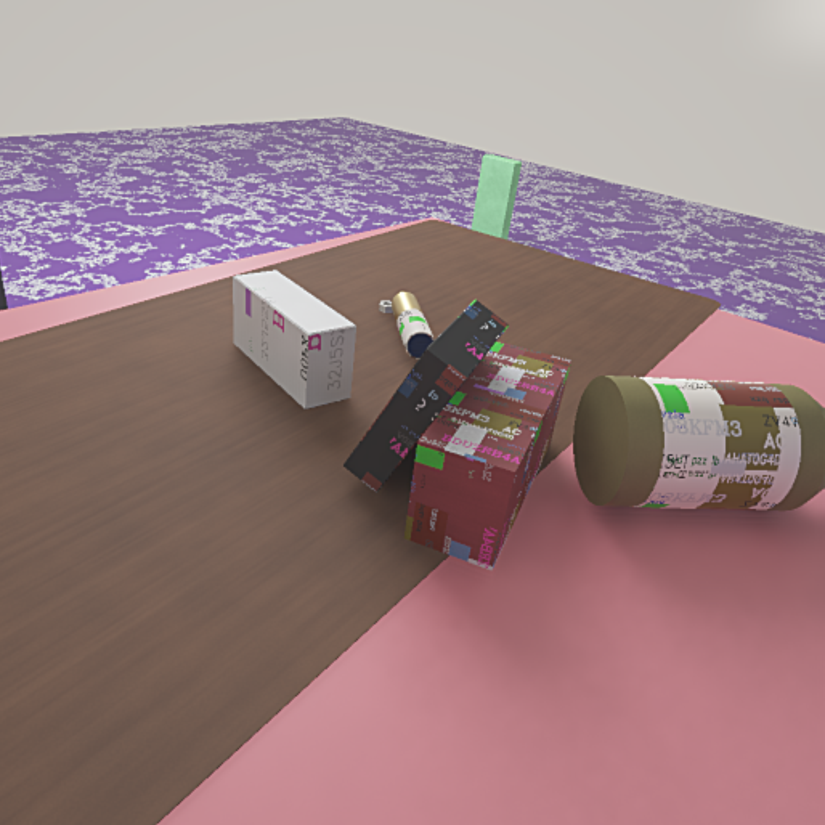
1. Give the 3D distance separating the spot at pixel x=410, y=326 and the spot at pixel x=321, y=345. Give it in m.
0.094 m
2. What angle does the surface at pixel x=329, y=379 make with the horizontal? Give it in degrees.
90 degrees
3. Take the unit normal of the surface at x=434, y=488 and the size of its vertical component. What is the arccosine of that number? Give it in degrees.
90 degrees
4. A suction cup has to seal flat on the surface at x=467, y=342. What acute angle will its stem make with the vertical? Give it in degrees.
25 degrees
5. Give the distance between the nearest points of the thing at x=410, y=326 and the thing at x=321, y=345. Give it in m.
0.057 m
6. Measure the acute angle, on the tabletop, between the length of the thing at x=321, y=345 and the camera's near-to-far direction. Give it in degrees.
41 degrees
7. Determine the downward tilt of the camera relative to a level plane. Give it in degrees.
30 degrees
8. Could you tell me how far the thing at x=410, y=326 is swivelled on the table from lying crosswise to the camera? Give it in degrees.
81 degrees
